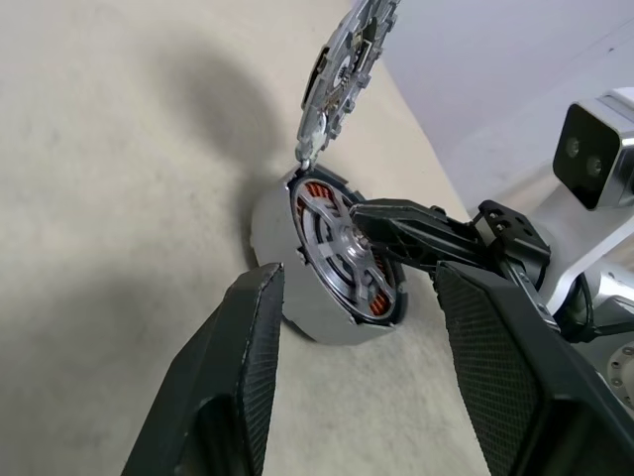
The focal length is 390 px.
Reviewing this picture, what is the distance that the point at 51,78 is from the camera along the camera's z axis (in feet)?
0.474

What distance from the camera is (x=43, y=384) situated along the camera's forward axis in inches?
3.68

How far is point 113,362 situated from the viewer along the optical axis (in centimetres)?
10.6

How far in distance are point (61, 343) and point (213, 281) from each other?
0.193 ft

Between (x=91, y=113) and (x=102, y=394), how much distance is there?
10.8 cm

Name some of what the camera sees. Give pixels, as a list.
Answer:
- motor housing (296, 289)

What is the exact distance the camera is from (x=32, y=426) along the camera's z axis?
0.287ft

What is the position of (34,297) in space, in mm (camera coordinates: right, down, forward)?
(-74, 15, 102)

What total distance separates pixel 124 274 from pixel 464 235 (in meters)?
0.159

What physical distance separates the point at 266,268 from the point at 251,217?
82 mm

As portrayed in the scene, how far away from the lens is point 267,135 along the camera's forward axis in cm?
24.5

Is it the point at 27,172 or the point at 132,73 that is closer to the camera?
the point at 27,172

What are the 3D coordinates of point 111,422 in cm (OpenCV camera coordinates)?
(-5.2, 4.6, 9.8)

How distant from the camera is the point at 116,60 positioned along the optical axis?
0.179 meters

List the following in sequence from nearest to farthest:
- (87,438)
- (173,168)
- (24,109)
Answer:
(87,438)
(24,109)
(173,168)

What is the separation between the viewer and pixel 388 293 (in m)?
0.195

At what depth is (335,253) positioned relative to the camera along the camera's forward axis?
0.180 metres

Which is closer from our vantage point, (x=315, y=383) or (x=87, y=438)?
(x=87, y=438)
